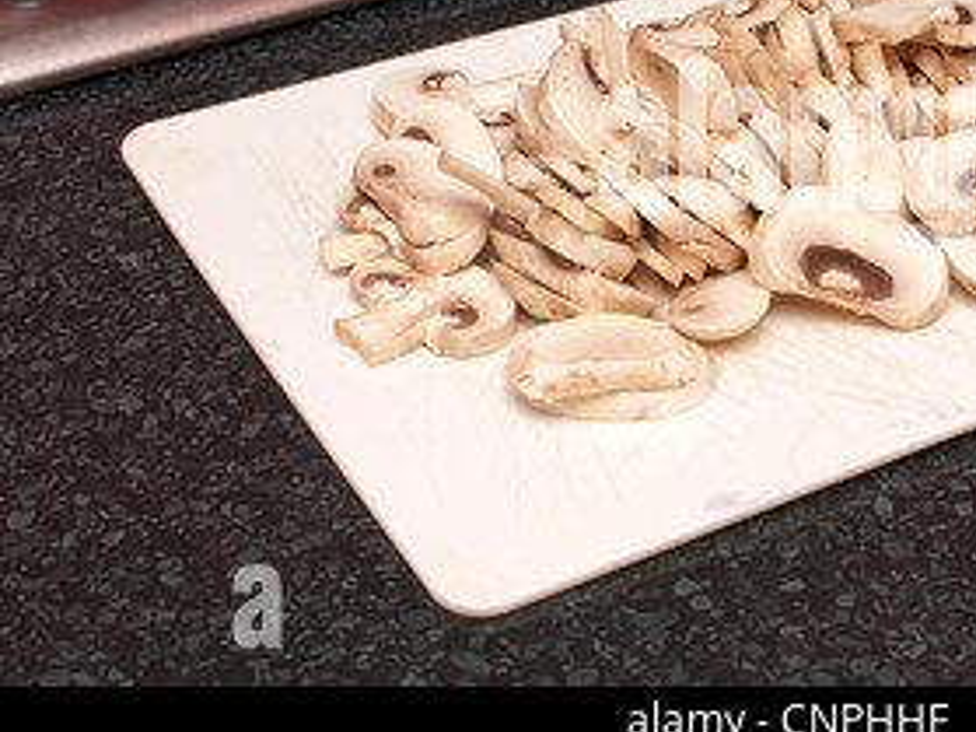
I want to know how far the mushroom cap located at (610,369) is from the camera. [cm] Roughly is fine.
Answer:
97 cm
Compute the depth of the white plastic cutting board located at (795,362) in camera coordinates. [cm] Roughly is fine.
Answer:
100 cm
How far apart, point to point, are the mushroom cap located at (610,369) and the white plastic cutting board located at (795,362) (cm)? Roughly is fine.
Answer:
6 cm
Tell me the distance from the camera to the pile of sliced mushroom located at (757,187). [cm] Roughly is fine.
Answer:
103 cm
